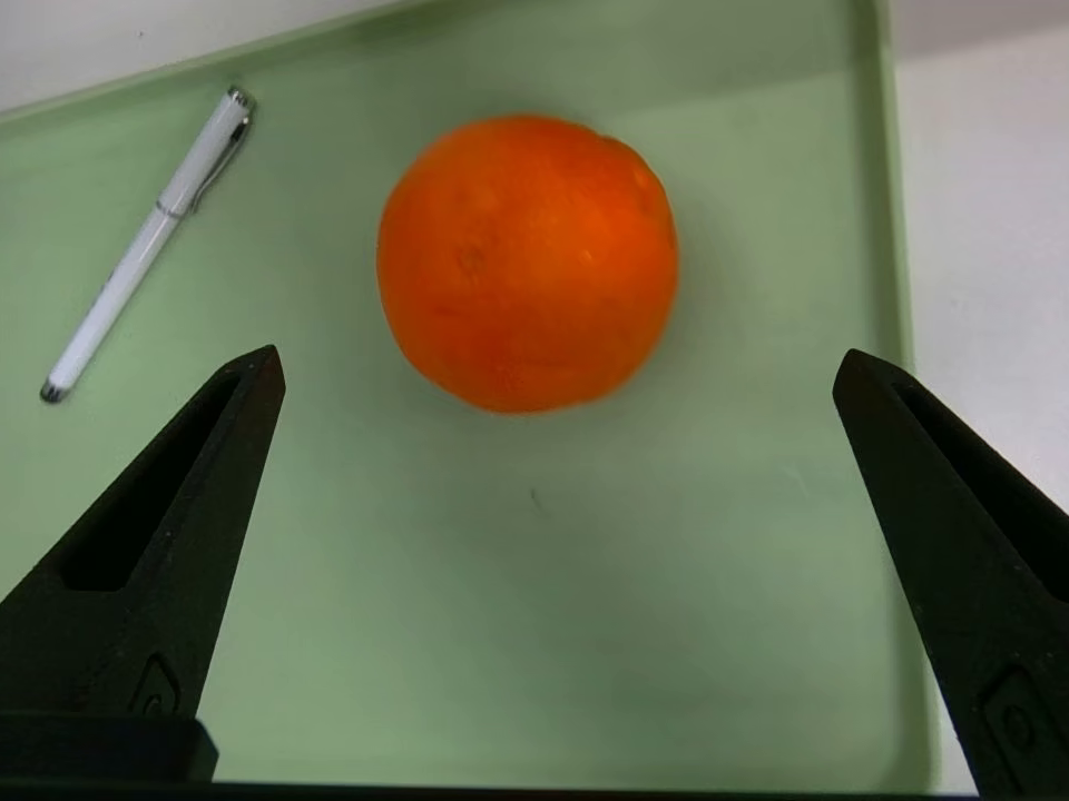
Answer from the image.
Input: Verify: width of the orange fruit > 6 inches? Answer yes or no.
Output: No
Input: What's the depth to the slim white pen in inches?
Output: 9.2 inches
Input: Is it the green tray or the orange fruit that's farther from the camera?
Output: The green tray
